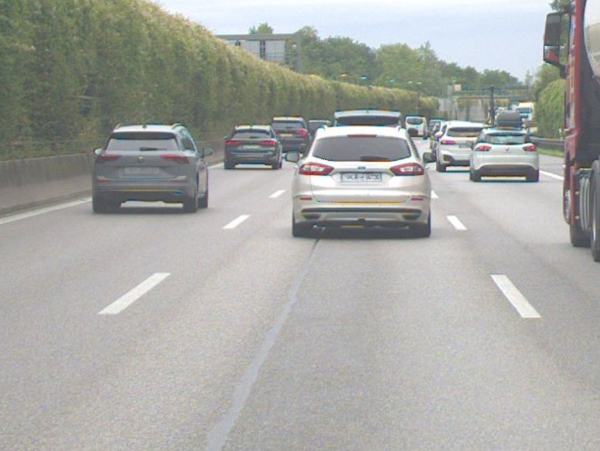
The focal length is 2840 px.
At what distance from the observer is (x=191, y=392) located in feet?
51.8

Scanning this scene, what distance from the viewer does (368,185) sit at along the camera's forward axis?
116ft

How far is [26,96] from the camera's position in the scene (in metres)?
48.9

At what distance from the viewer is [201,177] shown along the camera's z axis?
45.3 m

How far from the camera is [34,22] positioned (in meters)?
50.1

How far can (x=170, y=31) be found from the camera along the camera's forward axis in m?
78.2

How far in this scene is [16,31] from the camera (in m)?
46.3

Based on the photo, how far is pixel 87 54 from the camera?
190 ft

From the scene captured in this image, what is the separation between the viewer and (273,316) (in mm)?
21670
